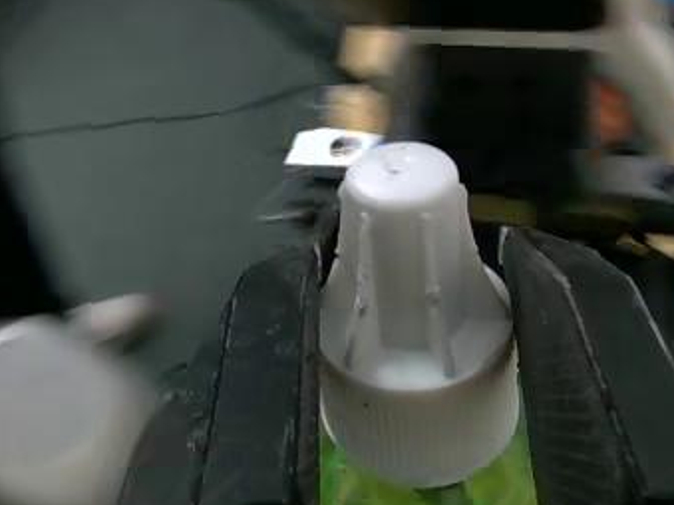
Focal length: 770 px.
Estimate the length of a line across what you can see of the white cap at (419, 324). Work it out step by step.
Real span ~ 4.5 cm
Edge pixels: (419, 144), (419, 486)
Span in pixels = 486 - 144 = 342 px
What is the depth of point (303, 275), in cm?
8.2
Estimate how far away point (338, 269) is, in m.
0.10
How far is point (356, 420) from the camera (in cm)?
9.6
